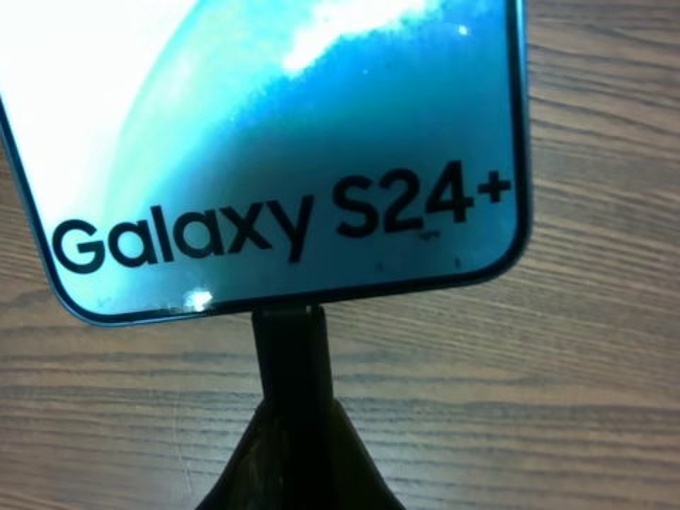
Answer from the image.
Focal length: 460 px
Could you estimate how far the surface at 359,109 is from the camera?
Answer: approx. 2.4 inches
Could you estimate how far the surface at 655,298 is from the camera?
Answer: approx. 8.7 inches
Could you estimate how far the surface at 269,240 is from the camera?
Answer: approx. 2.6 inches
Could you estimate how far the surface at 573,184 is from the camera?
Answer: approx. 8.6 inches
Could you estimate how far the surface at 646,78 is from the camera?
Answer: approx. 8.4 inches
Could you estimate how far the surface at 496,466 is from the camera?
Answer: approx. 9.2 inches
